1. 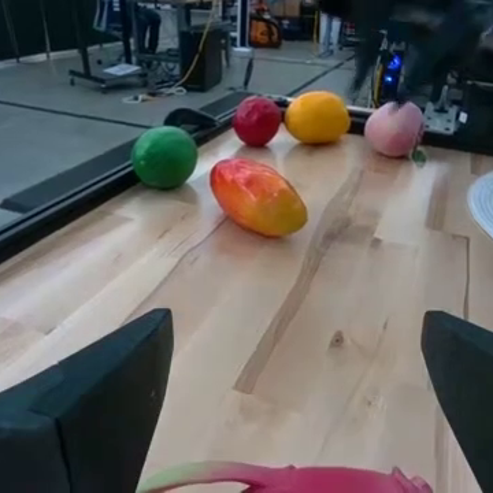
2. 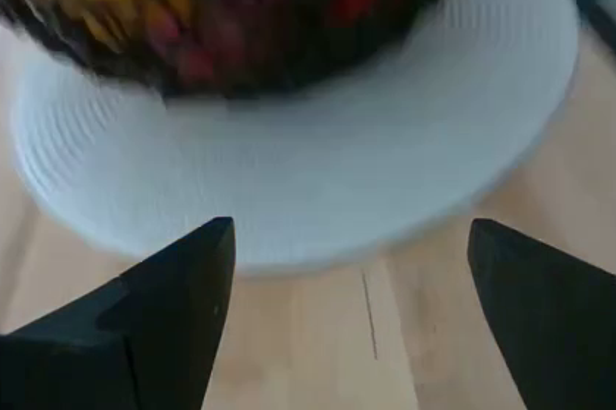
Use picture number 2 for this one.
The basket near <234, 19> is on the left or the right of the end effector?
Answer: left
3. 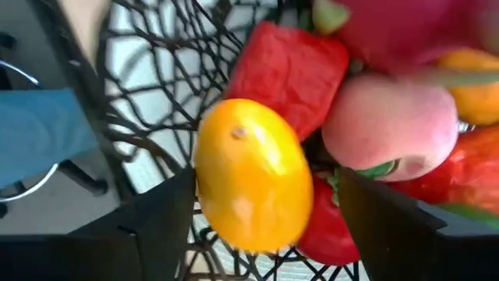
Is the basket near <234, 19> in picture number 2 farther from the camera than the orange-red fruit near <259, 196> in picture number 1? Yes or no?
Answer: no
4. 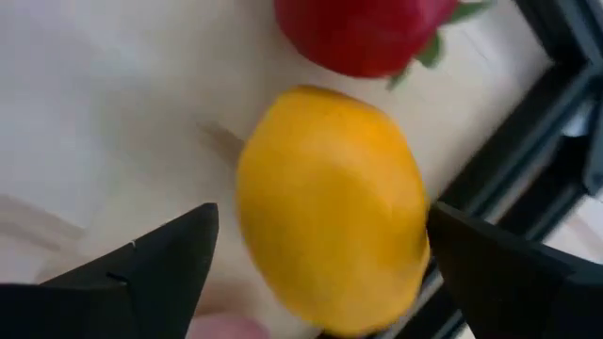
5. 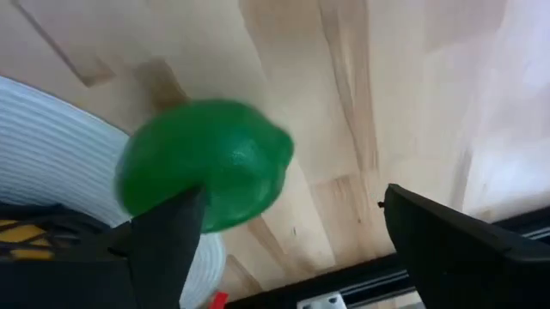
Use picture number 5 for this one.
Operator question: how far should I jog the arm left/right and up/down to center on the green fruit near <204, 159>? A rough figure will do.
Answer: left by 40 mm, up by 11 mm
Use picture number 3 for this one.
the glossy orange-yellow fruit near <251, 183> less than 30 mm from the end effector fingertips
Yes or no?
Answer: yes
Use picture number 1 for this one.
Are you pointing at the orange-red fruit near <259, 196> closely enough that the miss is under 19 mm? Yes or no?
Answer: no
